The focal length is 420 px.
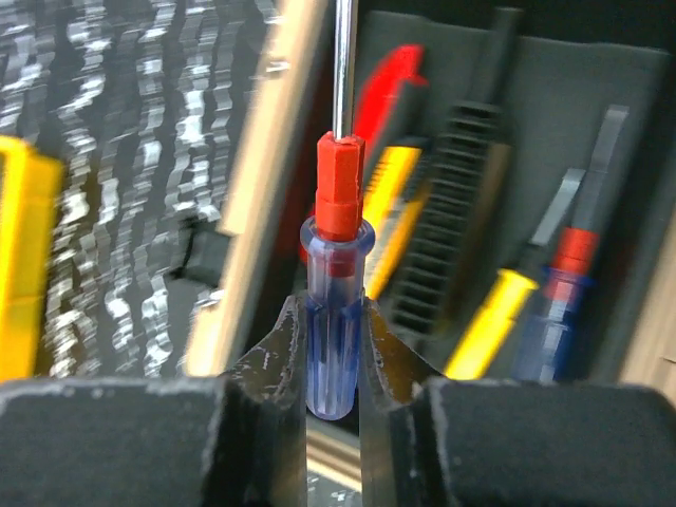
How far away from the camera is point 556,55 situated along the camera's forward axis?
239 mm

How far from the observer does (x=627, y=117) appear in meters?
0.230

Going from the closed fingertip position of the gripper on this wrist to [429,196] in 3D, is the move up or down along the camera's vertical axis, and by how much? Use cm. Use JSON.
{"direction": "up", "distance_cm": 5.1}

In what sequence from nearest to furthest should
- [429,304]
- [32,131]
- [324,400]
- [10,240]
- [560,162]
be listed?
[324,400] < [429,304] < [560,162] < [10,240] < [32,131]

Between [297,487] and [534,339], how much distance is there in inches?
8.01

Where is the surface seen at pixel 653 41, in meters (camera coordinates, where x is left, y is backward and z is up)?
(-0.166, -0.219, 0.116)

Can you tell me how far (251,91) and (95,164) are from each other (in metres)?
0.223

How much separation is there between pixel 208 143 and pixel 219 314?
0.269m

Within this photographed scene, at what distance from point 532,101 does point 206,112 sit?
0.348 m

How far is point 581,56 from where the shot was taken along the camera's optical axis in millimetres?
235

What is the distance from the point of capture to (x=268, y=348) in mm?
98

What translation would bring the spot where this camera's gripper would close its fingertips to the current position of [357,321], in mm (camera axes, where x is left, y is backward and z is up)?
(-6, 26, 0)

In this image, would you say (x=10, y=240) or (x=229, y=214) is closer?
(x=229, y=214)

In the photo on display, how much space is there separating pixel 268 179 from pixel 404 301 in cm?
10.7

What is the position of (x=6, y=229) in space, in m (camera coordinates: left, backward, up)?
(0.377, -0.459, 0.032)

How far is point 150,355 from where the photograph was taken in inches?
18.89

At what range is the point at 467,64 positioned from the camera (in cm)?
25.3

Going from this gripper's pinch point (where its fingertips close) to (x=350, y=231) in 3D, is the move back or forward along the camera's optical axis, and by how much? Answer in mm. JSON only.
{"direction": "back", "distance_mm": 42}

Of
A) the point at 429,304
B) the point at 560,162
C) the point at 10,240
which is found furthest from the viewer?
the point at 10,240

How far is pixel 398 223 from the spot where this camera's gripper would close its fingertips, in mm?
103

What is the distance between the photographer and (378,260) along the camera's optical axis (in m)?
0.243

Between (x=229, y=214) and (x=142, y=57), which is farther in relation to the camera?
(x=142, y=57)

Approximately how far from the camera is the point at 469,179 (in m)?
0.213

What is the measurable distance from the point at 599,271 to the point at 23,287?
592 millimetres

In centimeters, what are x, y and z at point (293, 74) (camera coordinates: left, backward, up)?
(2.9, -24.1, 10.8)

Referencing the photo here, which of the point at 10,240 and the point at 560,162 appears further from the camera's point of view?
the point at 10,240

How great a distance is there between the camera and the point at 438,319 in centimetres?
21.6
